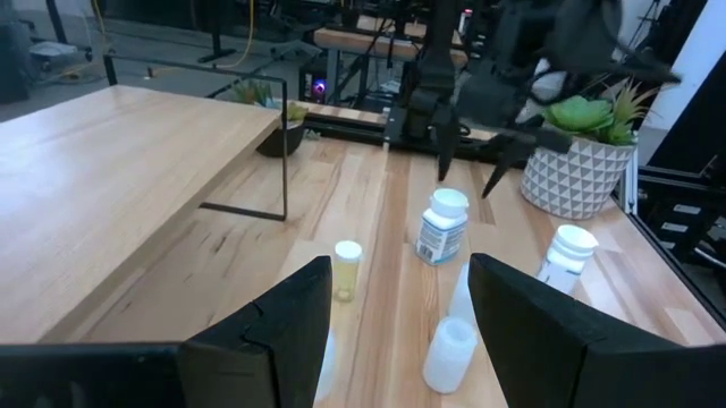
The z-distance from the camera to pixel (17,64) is 2920 mm.
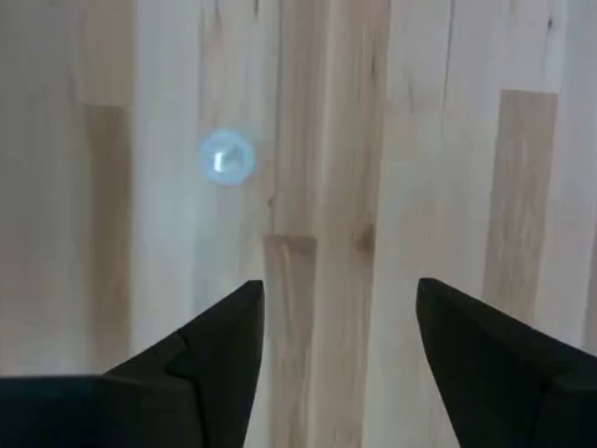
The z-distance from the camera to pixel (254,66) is 281 mm.
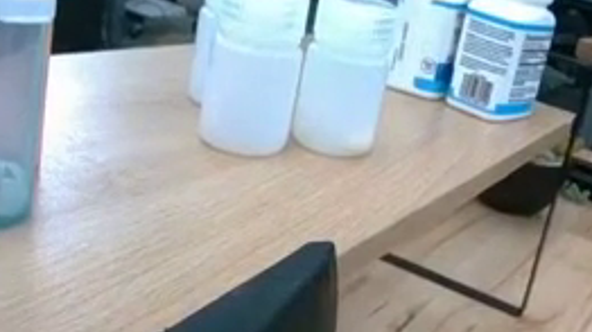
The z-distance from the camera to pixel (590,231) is 654 mm.
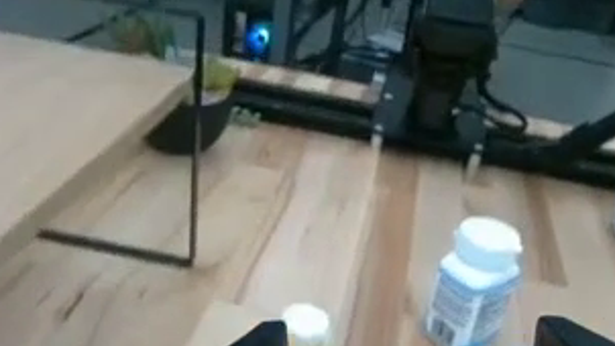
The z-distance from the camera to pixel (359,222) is 574 mm.
